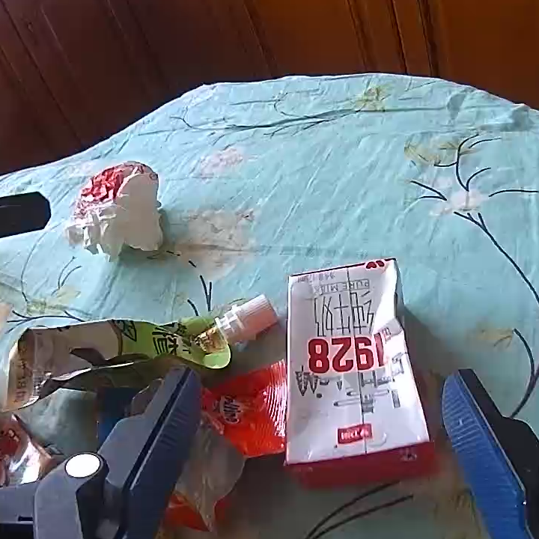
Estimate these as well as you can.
### How wide is the red-and-white milk carton at (355, 418) where the fingers would close on it? Tell me briefly.
Looks like 43 millimeters.

